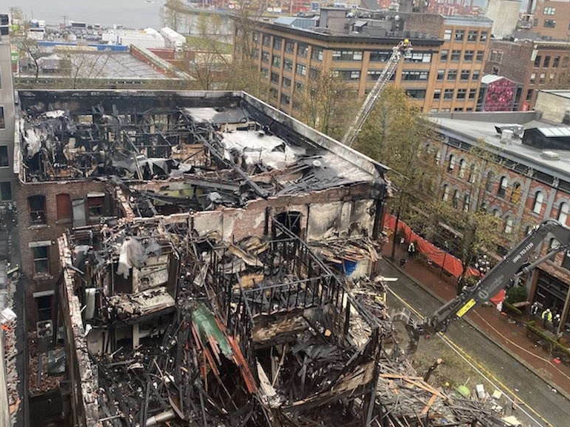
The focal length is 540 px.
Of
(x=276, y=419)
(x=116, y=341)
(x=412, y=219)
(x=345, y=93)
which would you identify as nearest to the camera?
(x=276, y=419)

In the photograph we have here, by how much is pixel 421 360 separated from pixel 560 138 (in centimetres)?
2329

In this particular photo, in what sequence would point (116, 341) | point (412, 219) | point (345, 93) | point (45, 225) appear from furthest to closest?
point (345, 93), point (412, 219), point (45, 225), point (116, 341)

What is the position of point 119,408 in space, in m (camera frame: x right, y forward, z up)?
(-6.22, 20.42, -7.33)

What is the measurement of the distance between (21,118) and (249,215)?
20.4m

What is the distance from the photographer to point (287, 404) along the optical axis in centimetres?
2023

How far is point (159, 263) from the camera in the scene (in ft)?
78.4

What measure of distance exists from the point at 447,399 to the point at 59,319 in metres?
20.2

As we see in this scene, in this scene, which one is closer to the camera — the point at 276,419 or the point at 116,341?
the point at 276,419

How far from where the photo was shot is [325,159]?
34.0m

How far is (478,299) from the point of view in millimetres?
26917

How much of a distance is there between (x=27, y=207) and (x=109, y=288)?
10.2m

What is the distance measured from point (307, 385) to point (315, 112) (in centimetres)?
3906

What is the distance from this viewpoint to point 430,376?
105 ft

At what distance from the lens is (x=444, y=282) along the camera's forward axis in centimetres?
4460

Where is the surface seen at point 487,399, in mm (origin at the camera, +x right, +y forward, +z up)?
(10670, 28780, -9847)

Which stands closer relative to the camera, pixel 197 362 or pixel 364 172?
pixel 197 362

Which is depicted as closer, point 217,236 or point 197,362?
point 197,362

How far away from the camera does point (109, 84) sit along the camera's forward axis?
216 feet

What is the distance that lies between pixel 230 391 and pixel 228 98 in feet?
104

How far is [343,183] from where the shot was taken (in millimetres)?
29712

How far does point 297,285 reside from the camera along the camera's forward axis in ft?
85.4

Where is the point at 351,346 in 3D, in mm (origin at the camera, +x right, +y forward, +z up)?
(2957, 24274, -5931)
